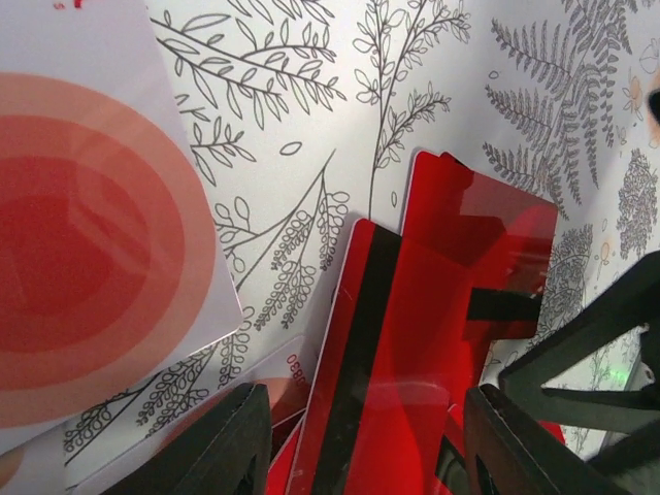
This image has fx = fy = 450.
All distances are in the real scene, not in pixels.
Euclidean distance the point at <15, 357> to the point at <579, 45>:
200 millimetres
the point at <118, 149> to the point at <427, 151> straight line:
79 millimetres
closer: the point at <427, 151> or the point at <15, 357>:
The point at <15, 357>
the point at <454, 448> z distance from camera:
139 millimetres
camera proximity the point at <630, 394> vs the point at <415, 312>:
The point at <415, 312>
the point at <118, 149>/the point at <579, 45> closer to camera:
The point at <118, 149>
